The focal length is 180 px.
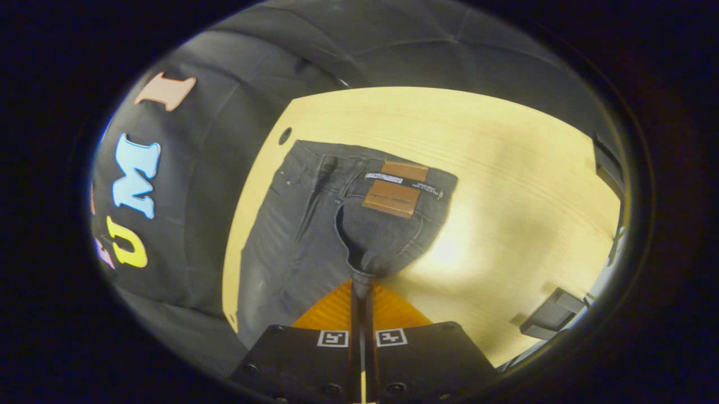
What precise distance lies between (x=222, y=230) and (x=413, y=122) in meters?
0.80

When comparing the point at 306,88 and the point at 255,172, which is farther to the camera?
the point at 306,88

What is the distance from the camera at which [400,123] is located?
0.677 feet

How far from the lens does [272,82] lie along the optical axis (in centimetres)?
44.4

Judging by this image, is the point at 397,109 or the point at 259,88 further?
the point at 259,88

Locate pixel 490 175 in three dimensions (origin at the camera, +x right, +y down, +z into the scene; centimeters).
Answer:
(12.4, -3.4, 13.6)

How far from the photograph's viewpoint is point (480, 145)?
143mm

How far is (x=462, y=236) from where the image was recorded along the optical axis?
142 mm

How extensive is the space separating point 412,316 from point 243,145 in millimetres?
715

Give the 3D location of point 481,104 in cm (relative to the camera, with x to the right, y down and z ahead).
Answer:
(14.7, -14.2, 14.5)

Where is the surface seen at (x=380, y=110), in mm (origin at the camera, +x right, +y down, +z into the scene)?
(30, -165, 235)

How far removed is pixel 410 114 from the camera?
20.0 cm

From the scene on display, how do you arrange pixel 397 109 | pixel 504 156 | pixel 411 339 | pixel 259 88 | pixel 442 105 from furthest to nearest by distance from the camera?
pixel 259 88
pixel 397 109
pixel 442 105
pixel 504 156
pixel 411 339

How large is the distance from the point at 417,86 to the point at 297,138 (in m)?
0.42

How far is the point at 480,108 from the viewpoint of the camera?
0.477 ft

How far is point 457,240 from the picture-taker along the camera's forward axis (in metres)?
0.14

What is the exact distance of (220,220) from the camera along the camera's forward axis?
573mm

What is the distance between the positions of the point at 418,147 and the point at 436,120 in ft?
0.15

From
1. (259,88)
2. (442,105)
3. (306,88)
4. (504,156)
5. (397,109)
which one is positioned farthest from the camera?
(306,88)

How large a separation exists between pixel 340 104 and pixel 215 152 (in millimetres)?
501

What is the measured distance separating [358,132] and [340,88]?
22.64 inches

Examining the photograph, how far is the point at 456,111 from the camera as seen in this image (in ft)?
0.53

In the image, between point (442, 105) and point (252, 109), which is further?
point (252, 109)
